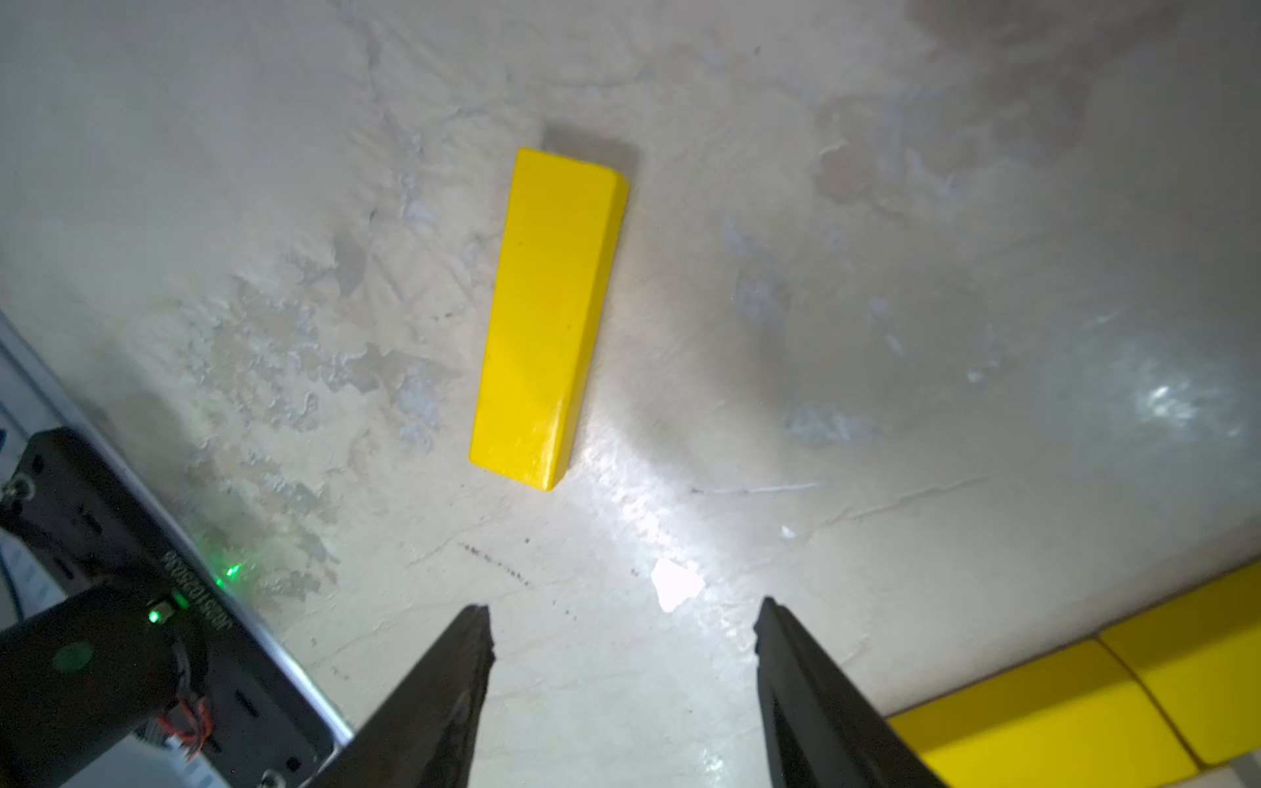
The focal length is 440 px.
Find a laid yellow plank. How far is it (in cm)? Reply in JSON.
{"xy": [567, 201], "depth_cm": 12.0}
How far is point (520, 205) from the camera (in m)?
0.123
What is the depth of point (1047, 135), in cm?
10.6
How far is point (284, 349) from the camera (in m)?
0.171
